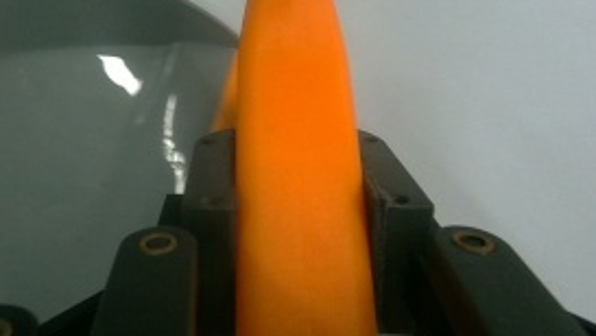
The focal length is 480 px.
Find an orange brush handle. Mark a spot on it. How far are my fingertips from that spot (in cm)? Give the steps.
Where the fingertips would meet: pixel (281, 169), depth ≈ 11.2 cm
Orange brush handle: pixel (306, 319), depth ≈ 7.3 cm
Forward = object depth − fingertip depth = 7.3 − 11.2 = -3.9 cm
Right of the fingertips ≈ 0.1 cm
Down from the fingertips ≈ 2.1 cm
Straight-line distance = √(forward² + right² + down²) = √((-3.9)² + 0.1² + 2.1²) = 4.4 cm
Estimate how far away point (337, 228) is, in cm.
8.0
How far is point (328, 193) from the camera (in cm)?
8.2
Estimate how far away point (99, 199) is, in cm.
14.9
